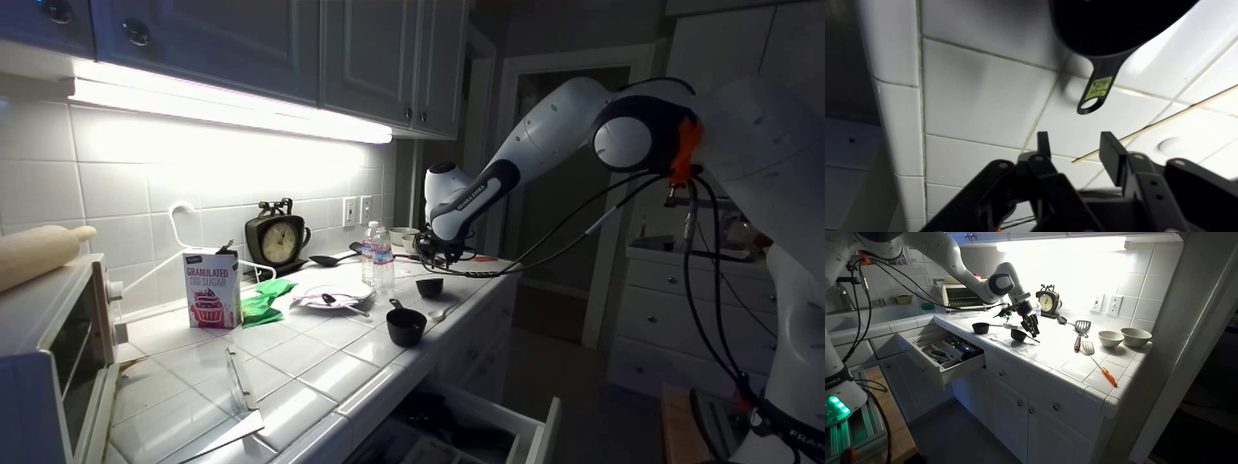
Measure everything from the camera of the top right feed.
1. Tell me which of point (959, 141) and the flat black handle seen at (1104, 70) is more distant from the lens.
point (959, 141)
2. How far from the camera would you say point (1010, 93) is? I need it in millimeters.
207
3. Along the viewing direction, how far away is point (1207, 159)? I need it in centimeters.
29.7
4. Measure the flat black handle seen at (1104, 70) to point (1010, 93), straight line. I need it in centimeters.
8.2
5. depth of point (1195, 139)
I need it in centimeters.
26.7
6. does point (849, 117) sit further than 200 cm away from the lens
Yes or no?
no
